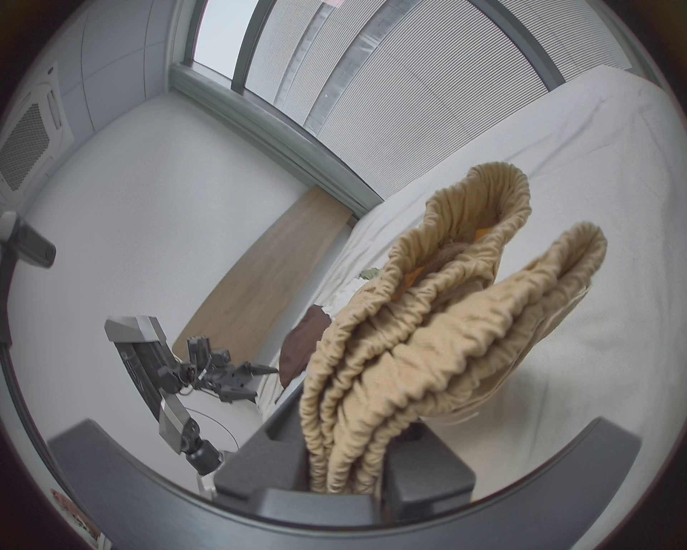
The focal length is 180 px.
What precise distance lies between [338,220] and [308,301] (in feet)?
2.175

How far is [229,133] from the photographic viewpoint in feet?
3.794

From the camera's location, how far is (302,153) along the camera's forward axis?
3.851 feet

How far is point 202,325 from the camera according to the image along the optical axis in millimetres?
819

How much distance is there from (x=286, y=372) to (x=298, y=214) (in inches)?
40.83

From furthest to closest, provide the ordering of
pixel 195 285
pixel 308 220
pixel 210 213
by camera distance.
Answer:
1. pixel 308 220
2. pixel 210 213
3. pixel 195 285

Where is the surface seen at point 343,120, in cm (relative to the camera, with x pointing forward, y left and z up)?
(102.2, -0.4, 104.2)

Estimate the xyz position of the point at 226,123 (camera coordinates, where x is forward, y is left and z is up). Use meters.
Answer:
(1.132, 0.996, 1.303)

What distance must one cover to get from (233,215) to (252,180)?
336 millimetres

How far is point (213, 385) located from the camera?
0.290 m

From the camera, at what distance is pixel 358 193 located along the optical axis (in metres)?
1.322

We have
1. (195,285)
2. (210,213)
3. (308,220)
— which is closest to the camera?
(195,285)

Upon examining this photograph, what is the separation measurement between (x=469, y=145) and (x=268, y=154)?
4.625 feet

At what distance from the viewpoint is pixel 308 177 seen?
133.9cm

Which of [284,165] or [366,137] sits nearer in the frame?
[366,137]

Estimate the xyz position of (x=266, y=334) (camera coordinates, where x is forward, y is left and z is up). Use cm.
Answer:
(94.8, 42.0, -32.0)

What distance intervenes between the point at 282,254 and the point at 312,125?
0.988 metres

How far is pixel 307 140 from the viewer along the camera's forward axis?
1131mm

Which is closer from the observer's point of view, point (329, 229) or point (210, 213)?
point (210, 213)

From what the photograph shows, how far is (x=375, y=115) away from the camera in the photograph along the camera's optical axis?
0.921 m

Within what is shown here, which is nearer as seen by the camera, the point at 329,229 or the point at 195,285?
the point at 195,285

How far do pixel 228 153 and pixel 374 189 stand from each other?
1180 mm

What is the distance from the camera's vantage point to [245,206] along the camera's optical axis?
1.126 m
